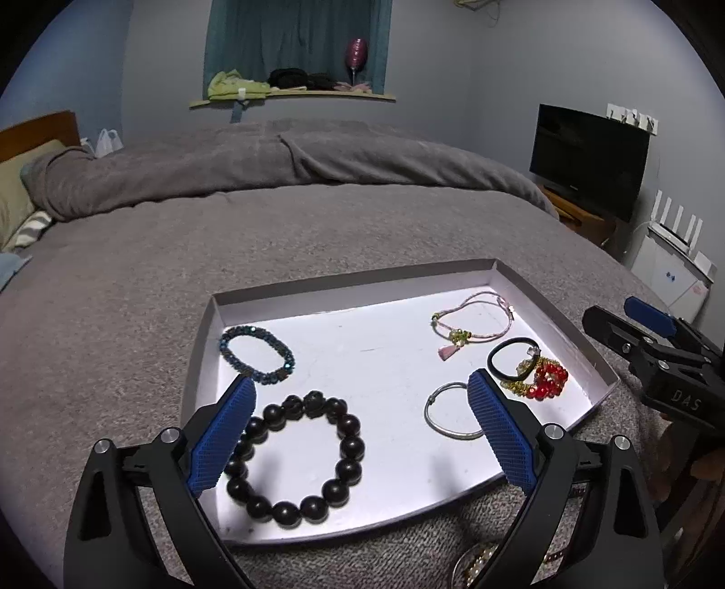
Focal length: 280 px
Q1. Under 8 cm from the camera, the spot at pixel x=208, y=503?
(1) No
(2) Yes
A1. (1) No

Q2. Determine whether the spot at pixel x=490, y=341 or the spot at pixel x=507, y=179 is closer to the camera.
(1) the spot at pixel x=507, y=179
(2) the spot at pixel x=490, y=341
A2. (2) the spot at pixel x=490, y=341

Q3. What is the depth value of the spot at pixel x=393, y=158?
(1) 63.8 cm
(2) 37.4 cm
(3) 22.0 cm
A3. (1) 63.8 cm

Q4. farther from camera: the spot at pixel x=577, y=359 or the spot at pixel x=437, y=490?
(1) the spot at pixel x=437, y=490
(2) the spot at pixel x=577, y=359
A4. (2) the spot at pixel x=577, y=359

